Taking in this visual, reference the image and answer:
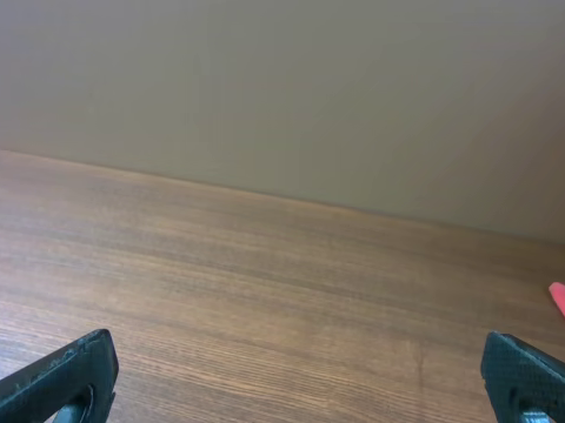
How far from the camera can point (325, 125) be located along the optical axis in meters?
0.58

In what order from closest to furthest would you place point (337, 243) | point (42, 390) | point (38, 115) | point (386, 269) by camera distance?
1. point (42, 390)
2. point (386, 269)
3. point (337, 243)
4. point (38, 115)

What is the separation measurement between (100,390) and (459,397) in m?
0.31

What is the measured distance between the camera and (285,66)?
1.815 ft

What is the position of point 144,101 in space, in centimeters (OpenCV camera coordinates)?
(-21.9, -17.6, 62.4)

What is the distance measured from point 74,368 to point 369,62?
532 millimetres

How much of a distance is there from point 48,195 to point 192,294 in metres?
0.32

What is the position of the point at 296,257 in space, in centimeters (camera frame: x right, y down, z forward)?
(1.8, 5.8, 48.1)

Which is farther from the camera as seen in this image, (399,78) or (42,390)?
(399,78)

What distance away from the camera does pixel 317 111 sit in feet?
1.87

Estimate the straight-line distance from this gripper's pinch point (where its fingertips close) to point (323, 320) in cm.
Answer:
29.8

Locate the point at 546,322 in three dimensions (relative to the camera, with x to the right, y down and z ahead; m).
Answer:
(0.296, 0.124, 0.404)

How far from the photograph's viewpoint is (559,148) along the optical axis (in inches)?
20.48

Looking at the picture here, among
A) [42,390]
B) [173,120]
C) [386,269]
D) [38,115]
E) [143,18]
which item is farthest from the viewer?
[38,115]

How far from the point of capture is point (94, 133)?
0.67 metres

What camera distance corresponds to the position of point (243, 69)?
568 mm

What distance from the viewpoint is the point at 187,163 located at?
2.160ft

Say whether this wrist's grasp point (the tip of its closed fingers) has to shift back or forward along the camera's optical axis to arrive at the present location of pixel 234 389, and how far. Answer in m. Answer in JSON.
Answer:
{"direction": "forward", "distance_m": 0.208}

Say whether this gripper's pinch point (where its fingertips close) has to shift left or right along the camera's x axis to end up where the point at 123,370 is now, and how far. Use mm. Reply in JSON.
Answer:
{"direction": "left", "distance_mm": 132}

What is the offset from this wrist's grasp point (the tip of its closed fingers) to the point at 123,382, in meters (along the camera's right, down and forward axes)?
(-0.128, 0.097, 0.207)

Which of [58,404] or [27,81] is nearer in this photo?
[58,404]

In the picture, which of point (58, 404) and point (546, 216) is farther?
point (546, 216)

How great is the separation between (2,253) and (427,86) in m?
0.56

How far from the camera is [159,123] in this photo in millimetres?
637

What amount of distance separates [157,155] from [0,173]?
0.24 m

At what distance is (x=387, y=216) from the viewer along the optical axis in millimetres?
611

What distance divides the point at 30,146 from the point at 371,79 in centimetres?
60.7
